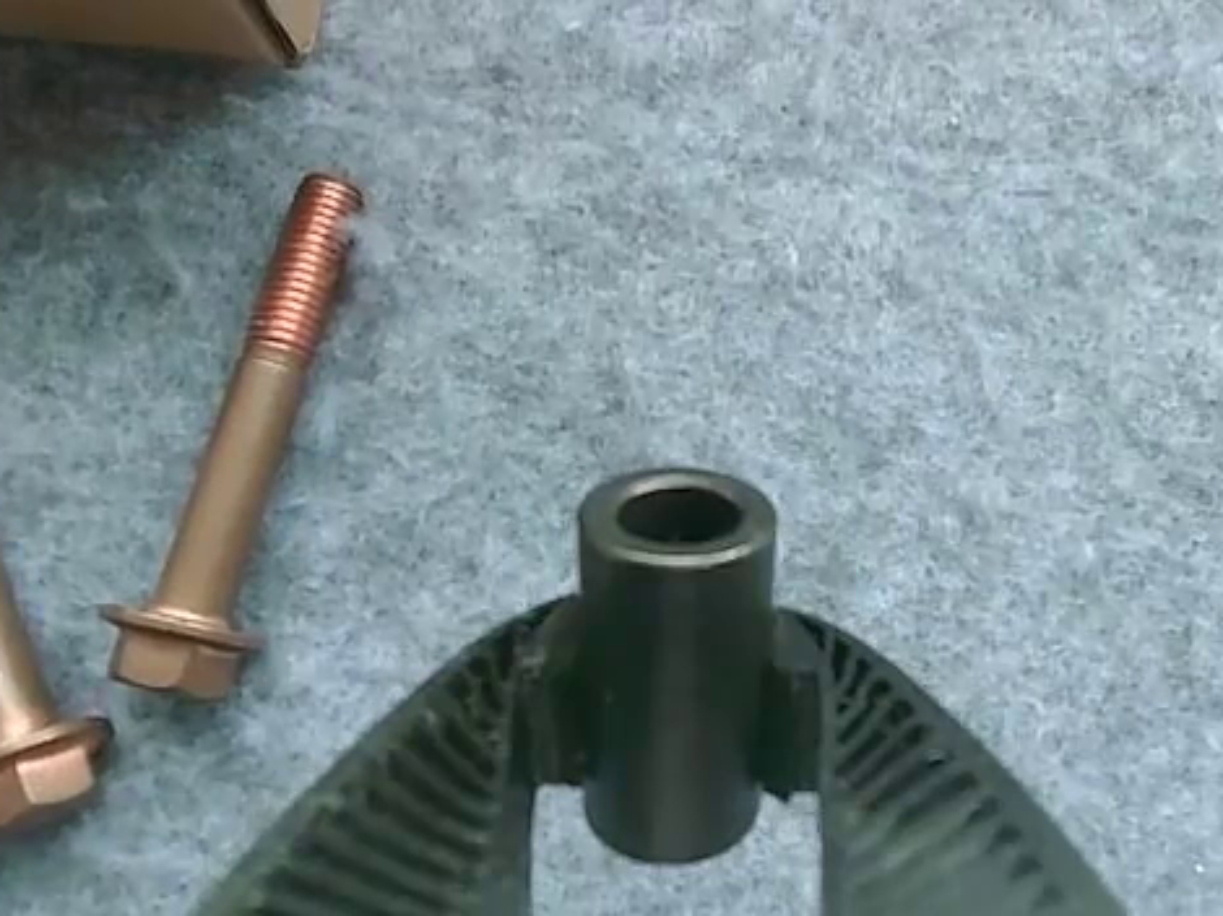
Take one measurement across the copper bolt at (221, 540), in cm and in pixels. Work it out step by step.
True size ≈ 6.0 cm
Edges: (153, 688), (338, 288)
Size in pixels = √((338 - 153)² + (688 - 288)²) = 441 px
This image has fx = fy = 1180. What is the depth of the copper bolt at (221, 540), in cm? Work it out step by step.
Depth = focal length · true size / size in pixels = 1180 · 6.0 / 441 = 16.1 cm
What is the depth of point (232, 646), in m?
0.16
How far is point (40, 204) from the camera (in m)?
0.18
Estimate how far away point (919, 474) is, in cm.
17.5
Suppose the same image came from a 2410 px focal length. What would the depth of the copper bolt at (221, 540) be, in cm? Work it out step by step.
Depth = focal length · true size / size in pixels = 2410 · 6.0 / 441 = 32.8 cm
